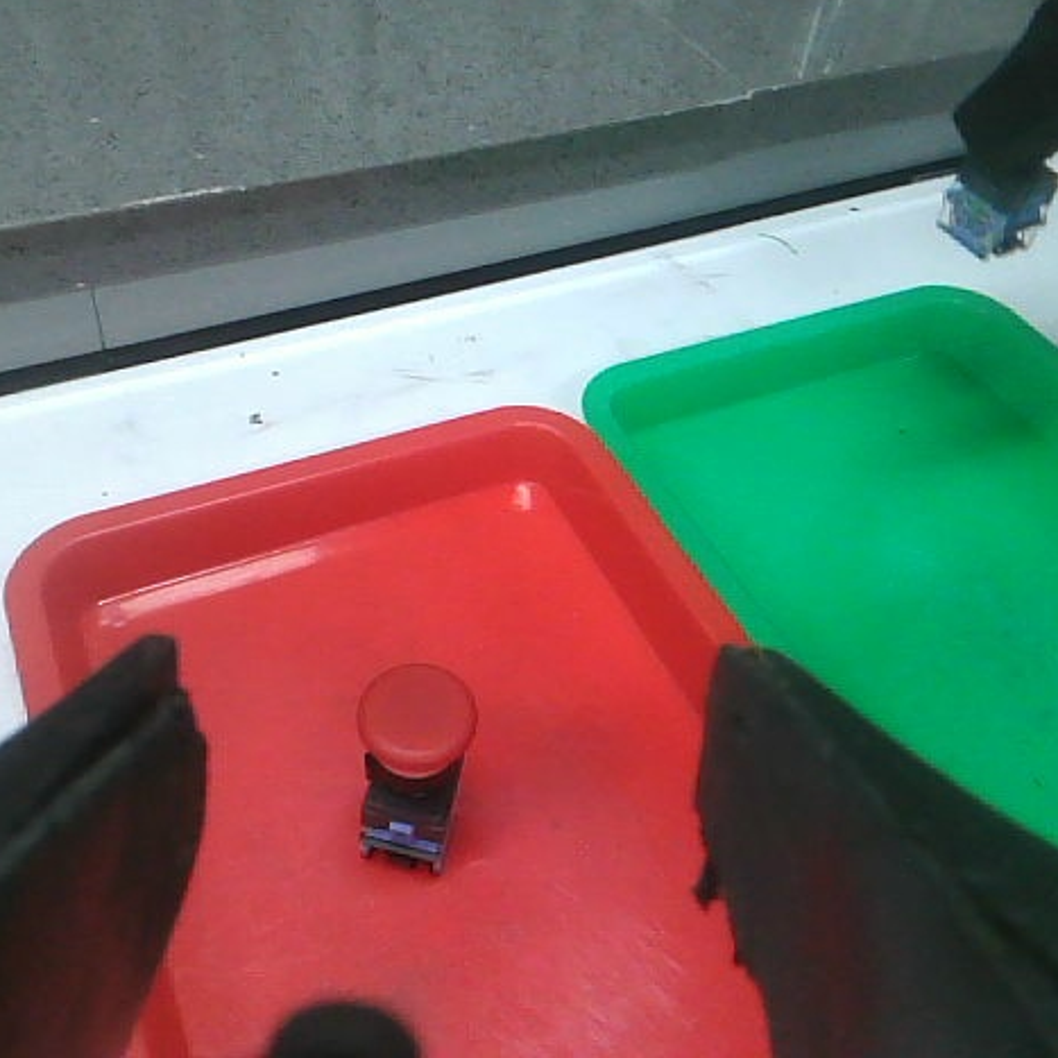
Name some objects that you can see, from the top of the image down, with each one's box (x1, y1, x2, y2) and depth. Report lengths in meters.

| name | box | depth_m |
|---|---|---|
| red tray | [7, 408, 768, 1058] | 0.496 |
| red push button | [358, 664, 478, 779] | 0.345 |

